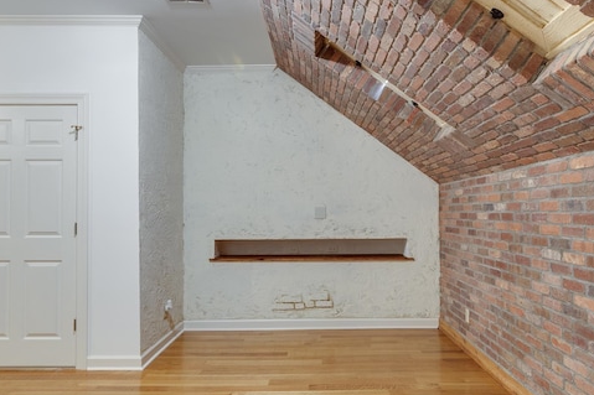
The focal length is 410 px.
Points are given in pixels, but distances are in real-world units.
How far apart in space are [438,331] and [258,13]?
10.4 feet

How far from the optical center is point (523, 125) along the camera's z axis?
198 centimetres

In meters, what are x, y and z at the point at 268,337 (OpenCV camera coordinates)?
(-0.25, 1.29, 3.70)

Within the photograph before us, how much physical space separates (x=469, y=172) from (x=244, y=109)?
7.23 ft

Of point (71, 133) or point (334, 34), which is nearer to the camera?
point (334, 34)

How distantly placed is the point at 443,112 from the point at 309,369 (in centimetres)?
201

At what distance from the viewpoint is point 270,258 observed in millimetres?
4093

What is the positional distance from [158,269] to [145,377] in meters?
0.86

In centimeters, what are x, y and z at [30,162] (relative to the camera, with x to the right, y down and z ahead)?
(-195, -25, 321)

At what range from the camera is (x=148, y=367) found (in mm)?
3116

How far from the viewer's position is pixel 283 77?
4.07 meters

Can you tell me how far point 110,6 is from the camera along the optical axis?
3028mm

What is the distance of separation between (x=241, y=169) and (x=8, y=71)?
6.19 ft

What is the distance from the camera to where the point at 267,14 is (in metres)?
2.99

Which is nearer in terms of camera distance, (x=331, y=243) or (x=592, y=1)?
(x=592, y=1)

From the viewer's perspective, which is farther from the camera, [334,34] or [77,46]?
[77,46]

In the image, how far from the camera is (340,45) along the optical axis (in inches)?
105

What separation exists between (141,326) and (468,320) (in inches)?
101

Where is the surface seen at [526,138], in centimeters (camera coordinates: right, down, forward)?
(122, -32, 207)

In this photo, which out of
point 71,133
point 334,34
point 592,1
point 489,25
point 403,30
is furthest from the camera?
point 71,133

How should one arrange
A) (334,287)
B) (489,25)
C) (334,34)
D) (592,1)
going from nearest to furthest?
(592,1) < (489,25) < (334,34) < (334,287)

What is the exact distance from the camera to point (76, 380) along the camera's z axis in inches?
114

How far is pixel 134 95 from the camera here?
125 inches
